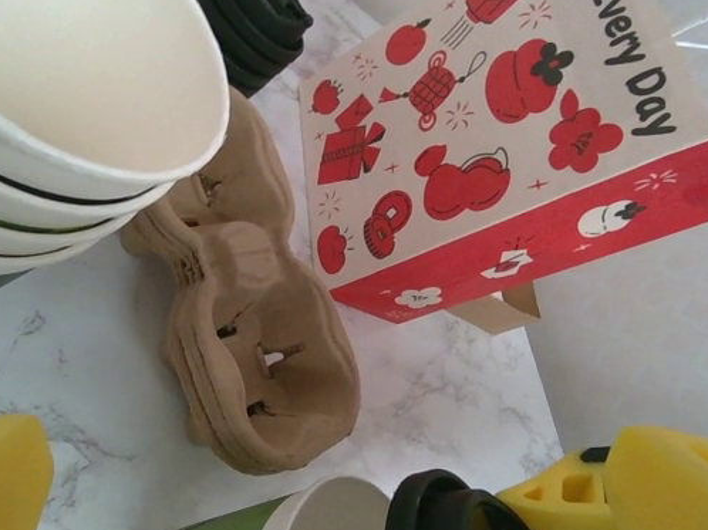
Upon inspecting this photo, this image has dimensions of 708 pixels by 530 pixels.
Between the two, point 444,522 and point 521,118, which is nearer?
point 444,522

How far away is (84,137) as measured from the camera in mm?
179

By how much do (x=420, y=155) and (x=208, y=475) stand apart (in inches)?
9.89

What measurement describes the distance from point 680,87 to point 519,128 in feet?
0.284

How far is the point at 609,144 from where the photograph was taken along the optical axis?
1.039ft

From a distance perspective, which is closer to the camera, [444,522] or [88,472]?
[444,522]

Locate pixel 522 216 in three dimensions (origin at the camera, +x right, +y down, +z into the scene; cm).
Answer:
(10.1, -2.9, 34.2)

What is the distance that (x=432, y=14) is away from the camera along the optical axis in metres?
0.432

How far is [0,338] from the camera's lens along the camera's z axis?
0.231 m

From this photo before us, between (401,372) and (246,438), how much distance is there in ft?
0.828

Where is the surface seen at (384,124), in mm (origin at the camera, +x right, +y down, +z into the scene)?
(23, -107, 430)

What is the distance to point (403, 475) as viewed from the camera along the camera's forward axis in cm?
42.5

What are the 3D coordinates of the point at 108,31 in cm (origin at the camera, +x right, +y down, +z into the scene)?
(-7.3, -6.9, 16.1)

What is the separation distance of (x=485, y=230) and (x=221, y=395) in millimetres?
198

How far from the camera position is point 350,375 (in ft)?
1.037

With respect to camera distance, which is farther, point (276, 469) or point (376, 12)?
point (376, 12)

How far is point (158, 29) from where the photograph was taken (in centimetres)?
15.9

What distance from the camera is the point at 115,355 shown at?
27.2 centimetres

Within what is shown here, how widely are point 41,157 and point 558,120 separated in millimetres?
305

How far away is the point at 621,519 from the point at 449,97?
34.4cm

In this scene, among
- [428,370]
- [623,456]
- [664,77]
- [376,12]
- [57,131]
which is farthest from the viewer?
[376,12]

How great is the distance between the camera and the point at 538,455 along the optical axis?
0.642 metres

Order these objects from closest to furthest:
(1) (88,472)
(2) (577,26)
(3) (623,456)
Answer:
(3) (623,456) → (1) (88,472) → (2) (577,26)
